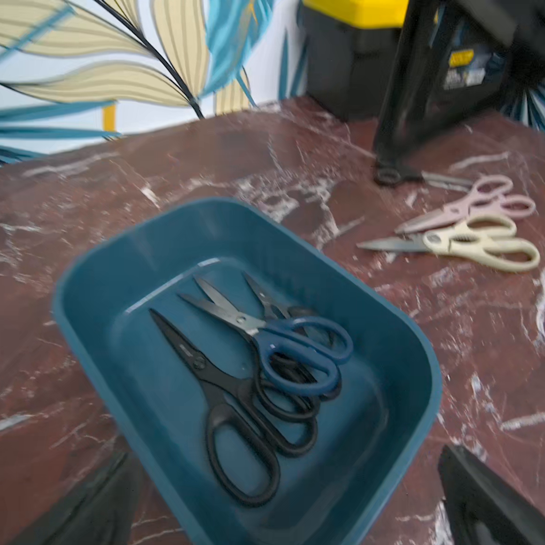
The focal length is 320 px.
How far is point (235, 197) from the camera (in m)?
0.40
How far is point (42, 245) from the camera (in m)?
0.33
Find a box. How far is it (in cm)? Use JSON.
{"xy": [103, 312], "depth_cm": 25.6}
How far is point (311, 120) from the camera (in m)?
0.55
